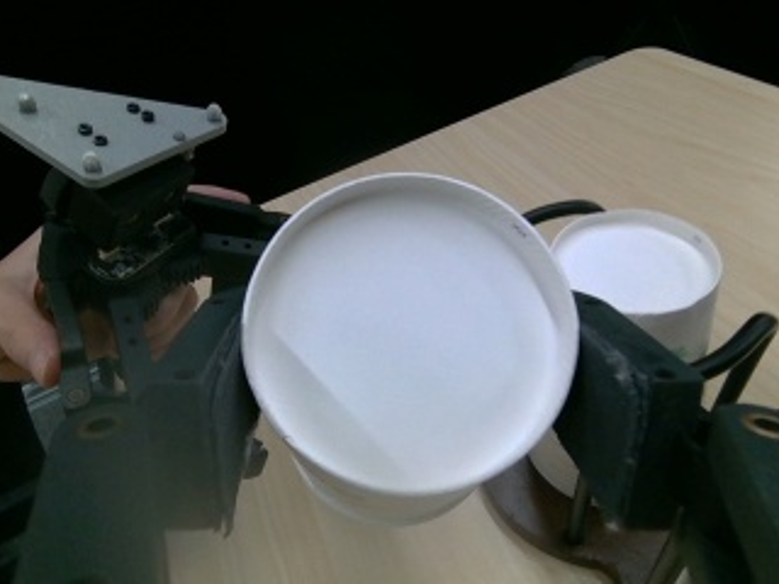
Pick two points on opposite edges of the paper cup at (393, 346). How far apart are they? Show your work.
Actual span: about 5.1 cm
Endpoints: (271, 423), (545, 251)
Apparent span = sqrt((545 - 271)^2 + (423 - 251)^2) = 324 px
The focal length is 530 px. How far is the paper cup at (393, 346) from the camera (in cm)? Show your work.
Depth = focal length * actual span / apparent span = 530 * 5.1 / 324 = 8.3 cm
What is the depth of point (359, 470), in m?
0.08
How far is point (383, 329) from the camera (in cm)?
8.5
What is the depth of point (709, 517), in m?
0.07
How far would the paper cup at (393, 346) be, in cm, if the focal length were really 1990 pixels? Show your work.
Depth = focal length * actual span / apparent span = 1990 * 5.1 / 324 = 31.3 cm
